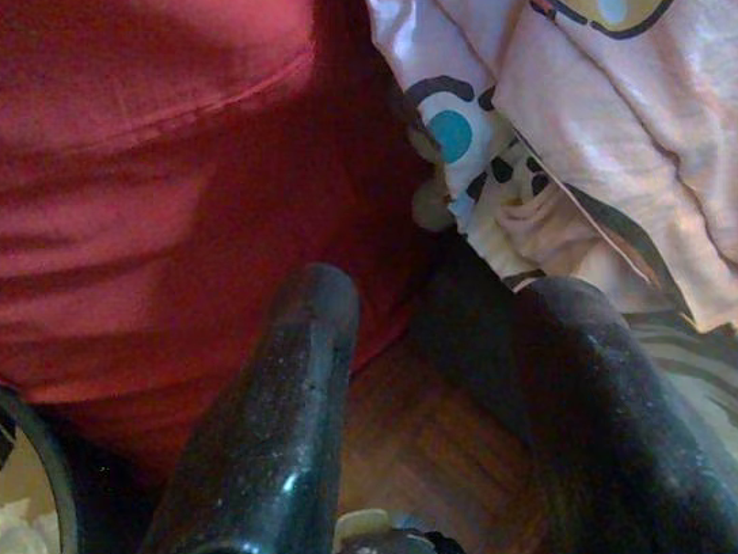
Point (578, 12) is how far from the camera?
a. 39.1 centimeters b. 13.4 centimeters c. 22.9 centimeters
c.
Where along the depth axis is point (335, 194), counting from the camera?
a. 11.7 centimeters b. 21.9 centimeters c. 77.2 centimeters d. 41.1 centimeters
d.
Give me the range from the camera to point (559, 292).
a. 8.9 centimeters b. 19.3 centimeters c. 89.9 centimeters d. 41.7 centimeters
a.
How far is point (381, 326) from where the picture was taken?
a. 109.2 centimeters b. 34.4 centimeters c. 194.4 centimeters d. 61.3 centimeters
d.
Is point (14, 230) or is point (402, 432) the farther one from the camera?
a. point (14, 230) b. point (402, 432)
b.
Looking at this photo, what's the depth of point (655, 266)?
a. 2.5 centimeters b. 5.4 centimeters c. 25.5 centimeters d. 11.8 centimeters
c.
